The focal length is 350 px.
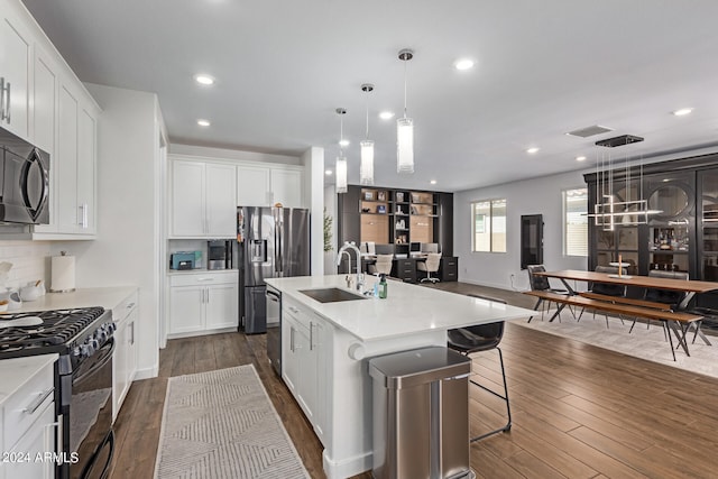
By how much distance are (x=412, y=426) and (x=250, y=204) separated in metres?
4.09

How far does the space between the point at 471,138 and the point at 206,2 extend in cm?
376

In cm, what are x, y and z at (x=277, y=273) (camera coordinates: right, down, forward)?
(-114, 47, 491)

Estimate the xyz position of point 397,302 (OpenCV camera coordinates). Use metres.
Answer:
(0.28, 0.45, 2.50)

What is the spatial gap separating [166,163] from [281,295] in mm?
2813

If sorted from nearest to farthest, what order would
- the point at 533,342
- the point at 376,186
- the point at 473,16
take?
the point at 473,16 < the point at 533,342 < the point at 376,186

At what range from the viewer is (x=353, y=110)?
3826 millimetres

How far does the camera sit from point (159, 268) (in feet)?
12.4

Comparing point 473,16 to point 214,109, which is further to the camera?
point 214,109

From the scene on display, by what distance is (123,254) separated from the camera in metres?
3.21

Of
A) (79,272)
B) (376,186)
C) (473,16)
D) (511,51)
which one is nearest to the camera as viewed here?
(473,16)

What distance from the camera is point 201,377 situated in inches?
131

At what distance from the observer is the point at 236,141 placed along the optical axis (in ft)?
16.6

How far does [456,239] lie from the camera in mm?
10656

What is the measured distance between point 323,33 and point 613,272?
19.8ft

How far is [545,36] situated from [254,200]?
400cm

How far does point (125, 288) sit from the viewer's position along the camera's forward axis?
9.96 feet

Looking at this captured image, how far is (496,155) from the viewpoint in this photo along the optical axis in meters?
5.90

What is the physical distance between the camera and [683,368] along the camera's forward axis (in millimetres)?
3529

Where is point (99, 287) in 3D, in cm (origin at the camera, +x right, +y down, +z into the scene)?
(-231, 43, 311)

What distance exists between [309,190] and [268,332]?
238 centimetres

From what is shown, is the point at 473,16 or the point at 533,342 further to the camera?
the point at 533,342

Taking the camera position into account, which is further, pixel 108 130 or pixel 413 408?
pixel 108 130
